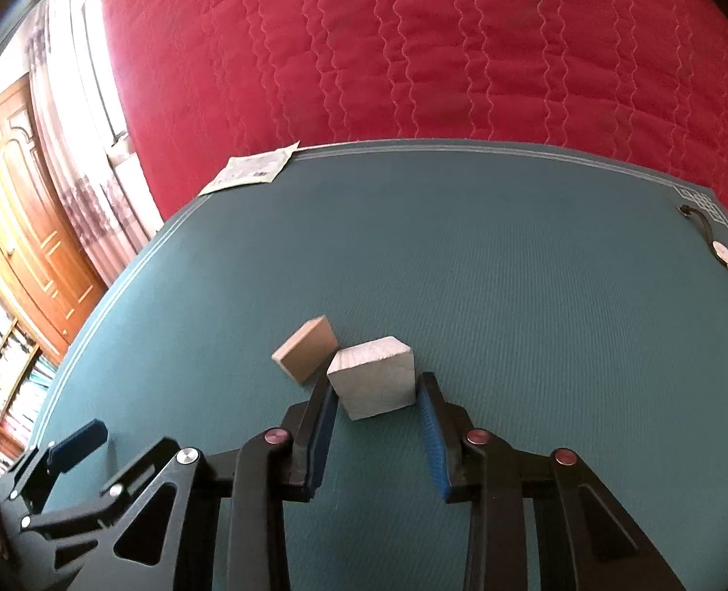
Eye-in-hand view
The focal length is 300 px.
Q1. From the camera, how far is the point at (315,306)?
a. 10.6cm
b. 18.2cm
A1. b

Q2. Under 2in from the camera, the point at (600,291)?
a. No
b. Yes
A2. a

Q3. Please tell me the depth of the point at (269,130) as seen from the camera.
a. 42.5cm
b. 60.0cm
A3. a

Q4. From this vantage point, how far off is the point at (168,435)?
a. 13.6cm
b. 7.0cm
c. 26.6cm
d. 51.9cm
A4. a

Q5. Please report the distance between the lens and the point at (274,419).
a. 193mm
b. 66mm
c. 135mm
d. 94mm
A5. c

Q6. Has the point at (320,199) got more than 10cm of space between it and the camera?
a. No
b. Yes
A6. b

